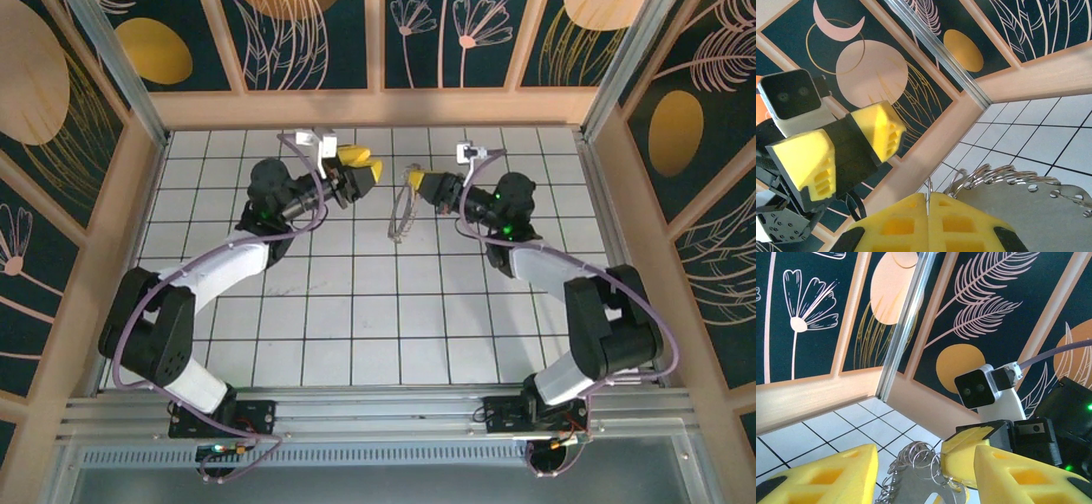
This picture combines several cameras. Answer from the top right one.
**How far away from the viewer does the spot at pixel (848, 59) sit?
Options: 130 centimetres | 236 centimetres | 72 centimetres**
72 centimetres

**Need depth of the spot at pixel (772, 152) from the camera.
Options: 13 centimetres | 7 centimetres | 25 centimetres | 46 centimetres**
13 centimetres

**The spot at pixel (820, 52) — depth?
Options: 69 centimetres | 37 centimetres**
69 centimetres

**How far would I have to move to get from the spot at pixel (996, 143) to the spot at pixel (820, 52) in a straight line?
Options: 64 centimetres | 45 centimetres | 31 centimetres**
64 centimetres

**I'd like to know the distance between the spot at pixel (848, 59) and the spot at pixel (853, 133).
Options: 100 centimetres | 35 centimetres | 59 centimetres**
59 centimetres

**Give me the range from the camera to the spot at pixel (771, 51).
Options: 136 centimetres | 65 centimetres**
65 centimetres

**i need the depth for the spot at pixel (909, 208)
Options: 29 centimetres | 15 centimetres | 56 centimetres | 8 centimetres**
8 centimetres

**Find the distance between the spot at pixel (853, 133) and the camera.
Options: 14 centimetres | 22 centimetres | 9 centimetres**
22 centimetres

